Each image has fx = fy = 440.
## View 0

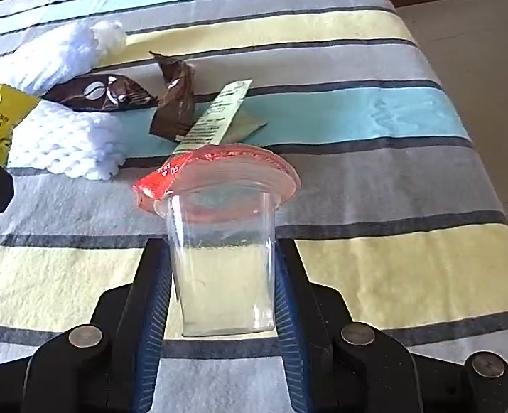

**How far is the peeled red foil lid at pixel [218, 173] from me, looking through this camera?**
10.5 centimeters

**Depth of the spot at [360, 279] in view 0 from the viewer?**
17.3 centimeters

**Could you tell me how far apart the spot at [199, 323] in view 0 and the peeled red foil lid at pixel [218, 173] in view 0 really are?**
4.3 centimeters

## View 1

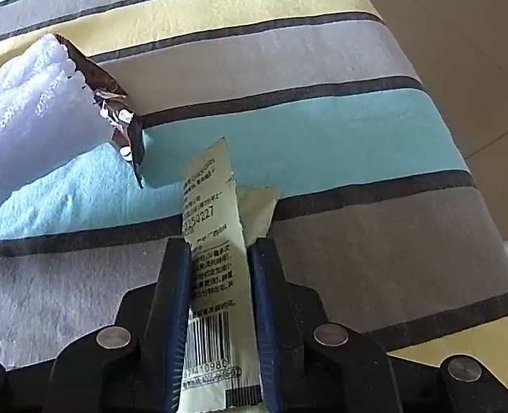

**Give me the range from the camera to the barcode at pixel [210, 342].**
11.1 centimeters

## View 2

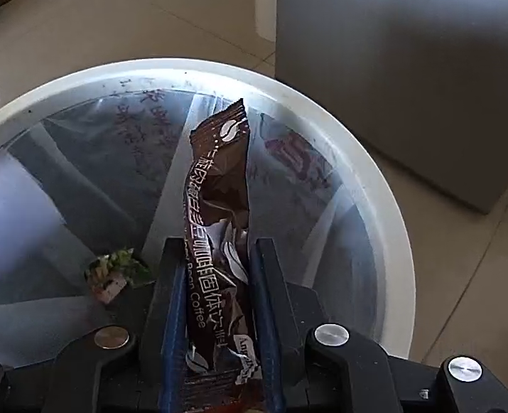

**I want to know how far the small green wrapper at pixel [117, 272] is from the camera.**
30.3 centimeters

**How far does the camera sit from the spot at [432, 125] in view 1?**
16.6 centimeters

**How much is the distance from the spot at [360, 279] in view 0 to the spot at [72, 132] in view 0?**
15.1 centimeters

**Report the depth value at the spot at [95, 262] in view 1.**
14.6 centimeters

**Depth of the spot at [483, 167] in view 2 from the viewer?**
61.6 centimeters

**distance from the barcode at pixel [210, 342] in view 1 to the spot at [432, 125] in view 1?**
12.1 centimeters

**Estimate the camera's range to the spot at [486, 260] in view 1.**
13.5 centimeters

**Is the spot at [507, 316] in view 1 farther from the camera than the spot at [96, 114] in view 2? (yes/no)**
no

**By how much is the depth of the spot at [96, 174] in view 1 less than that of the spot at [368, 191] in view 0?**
3.5 centimeters

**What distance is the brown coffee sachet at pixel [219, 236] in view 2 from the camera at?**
11.8 centimeters

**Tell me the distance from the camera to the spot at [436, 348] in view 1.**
12.1 centimeters

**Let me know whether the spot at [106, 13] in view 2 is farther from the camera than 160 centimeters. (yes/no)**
no

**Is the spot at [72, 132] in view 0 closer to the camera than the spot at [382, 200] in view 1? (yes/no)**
no

